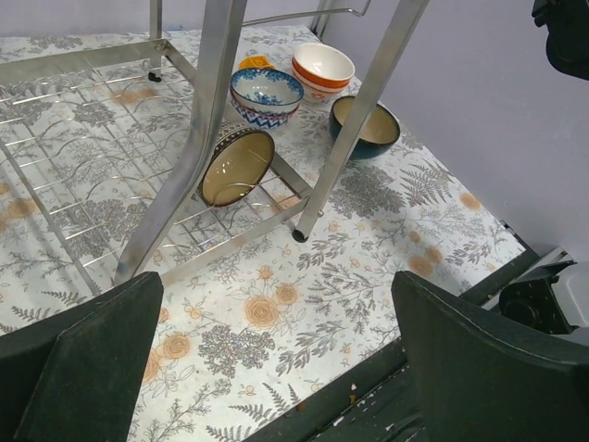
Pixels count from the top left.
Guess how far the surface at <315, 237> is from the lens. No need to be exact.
From the viewpoint of this photo, the surface at <315, 237> is 57 cm away.

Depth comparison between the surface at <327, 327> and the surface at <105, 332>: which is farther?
Between the surface at <327, 327> and the surface at <105, 332>, the greater distance from the camera belongs to the surface at <327, 327>.

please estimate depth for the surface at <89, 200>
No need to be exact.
The surface at <89, 200> appears at a camera distance of 49 cm.

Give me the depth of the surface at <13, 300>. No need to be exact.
The range from the camera to the surface at <13, 300> is 40 cm.

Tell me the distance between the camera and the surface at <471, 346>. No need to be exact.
The camera's distance to the surface at <471, 346> comes out to 9 cm.

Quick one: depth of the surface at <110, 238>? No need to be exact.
The surface at <110, 238> sits 47 cm from the camera.

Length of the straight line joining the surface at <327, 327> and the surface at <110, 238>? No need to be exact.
From the surface at <327, 327> to the surface at <110, 238> it is 28 cm.

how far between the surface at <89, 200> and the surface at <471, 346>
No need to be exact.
Straight-line distance, the surface at <89, 200> to the surface at <471, 346>: 51 cm.

